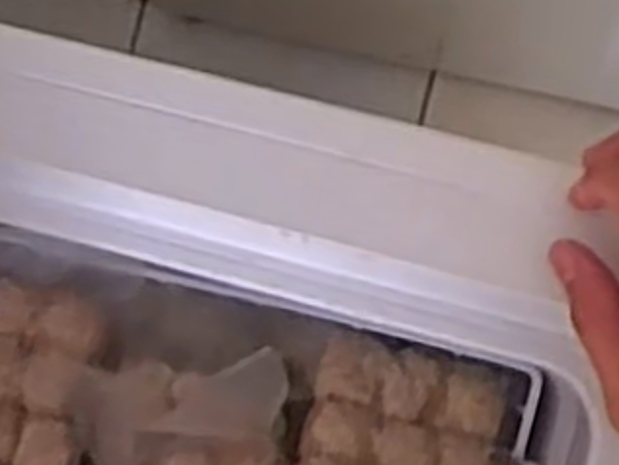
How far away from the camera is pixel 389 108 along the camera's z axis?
1320 mm

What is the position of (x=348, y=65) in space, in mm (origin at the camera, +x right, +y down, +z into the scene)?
(39, -170, 1343)

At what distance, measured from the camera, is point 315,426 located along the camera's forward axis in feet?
2.371

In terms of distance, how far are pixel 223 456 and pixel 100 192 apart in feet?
0.800

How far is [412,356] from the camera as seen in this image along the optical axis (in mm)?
744

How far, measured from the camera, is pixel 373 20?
50.34 inches

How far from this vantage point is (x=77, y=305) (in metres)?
0.758

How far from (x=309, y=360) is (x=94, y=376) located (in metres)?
0.127

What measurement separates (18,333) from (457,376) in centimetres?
25.6

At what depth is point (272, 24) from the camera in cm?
133.9

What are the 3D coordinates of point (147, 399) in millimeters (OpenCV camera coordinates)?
(-94, 97, 744)

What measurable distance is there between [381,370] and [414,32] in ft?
1.930

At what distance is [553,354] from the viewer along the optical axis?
53.8cm

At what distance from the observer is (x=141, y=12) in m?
1.326

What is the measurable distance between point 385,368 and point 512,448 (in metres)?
0.084

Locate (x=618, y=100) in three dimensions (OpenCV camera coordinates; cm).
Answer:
(27.0, -11.5, 116.8)

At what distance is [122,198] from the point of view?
0.526 meters
